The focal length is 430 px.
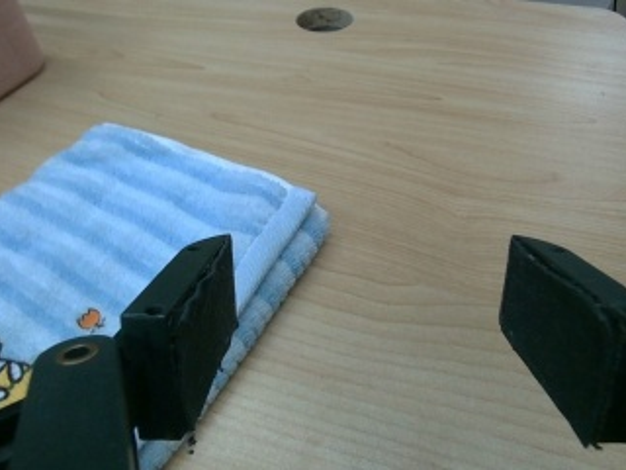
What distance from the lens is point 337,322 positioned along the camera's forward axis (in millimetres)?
178

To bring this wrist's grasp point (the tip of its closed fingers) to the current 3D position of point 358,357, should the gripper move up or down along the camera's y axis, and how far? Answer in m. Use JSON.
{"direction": "down", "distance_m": 0.042}

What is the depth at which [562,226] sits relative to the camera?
0.668 ft

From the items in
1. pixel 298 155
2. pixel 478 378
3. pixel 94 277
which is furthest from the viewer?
pixel 298 155

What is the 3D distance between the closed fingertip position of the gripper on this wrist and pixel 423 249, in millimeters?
95

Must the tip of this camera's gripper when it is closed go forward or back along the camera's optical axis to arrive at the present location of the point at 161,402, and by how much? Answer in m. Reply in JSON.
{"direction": "back", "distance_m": 0.042}

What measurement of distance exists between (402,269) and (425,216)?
0.036 metres

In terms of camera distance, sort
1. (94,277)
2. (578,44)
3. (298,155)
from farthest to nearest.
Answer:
(578,44), (298,155), (94,277)

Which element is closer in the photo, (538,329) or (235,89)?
(538,329)

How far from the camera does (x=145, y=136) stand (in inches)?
9.11

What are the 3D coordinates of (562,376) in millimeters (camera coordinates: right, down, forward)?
(45, 26, 75)

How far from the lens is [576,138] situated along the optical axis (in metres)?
0.247

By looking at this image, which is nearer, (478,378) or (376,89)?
(478,378)

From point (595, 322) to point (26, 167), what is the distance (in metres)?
0.291

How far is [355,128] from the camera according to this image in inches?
10.36

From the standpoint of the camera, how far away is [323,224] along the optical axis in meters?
0.197

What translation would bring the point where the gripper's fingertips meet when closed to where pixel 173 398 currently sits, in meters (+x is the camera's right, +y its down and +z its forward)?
(-0.036, 0.020, -0.043)

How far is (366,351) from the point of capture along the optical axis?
16.9cm

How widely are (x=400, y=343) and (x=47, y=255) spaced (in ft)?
0.509

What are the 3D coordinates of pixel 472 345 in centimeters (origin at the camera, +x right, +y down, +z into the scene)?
(6.4, 4.4, 16.7)

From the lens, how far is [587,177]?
8.84 inches

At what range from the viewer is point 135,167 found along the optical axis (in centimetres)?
22.3

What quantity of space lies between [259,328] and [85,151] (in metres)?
0.141

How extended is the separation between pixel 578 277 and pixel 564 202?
6.44 inches

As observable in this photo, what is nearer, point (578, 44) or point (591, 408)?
point (591, 408)

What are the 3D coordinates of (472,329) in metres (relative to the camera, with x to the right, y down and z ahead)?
(0.065, 0.039, 0.171)

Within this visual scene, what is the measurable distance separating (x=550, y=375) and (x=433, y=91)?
9.63 inches
